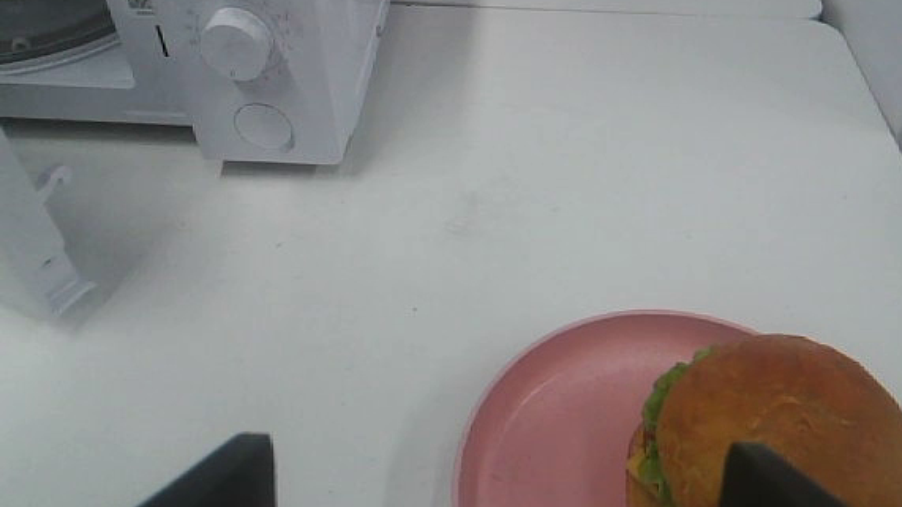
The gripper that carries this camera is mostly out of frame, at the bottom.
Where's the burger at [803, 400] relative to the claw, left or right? Right
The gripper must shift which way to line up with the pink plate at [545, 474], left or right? Right
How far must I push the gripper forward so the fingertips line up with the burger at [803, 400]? Approximately 6.5 in
